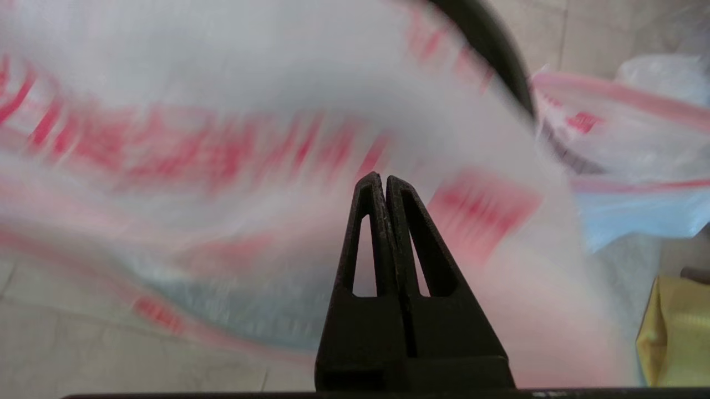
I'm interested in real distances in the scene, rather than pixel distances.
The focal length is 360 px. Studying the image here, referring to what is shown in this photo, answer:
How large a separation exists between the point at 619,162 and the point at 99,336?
0.588 metres

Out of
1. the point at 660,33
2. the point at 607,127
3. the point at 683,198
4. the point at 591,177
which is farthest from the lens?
the point at 660,33

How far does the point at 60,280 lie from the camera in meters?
0.406

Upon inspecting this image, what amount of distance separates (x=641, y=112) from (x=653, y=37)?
294mm

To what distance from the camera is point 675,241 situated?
502 millimetres

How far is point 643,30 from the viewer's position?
0.546m

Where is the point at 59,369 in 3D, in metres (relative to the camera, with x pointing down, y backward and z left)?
(0.187, -0.387, 0.322)

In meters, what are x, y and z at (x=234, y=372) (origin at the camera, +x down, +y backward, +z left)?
(0.198, -0.406, 0.137)

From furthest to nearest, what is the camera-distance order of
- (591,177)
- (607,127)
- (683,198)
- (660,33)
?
(660,33), (607,127), (591,177), (683,198)

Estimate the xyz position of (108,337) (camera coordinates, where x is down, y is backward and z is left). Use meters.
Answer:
(0.156, -0.399, 0.276)

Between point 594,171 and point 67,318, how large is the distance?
1.985ft

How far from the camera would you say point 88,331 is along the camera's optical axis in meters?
0.398

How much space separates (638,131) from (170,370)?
561 mm

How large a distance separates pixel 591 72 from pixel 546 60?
0.234 ft

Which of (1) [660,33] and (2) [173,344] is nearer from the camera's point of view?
(2) [173,344]

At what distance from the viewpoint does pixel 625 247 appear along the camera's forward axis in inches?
19.31

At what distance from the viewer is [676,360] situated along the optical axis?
1.371 ft

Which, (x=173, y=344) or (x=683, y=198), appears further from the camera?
(x=173, y=344)

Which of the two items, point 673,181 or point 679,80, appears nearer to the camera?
point 673,181

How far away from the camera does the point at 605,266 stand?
48.2cm

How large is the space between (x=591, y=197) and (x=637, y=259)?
0.252 m

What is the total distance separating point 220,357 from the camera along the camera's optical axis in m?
0.409

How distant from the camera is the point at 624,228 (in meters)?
0.359
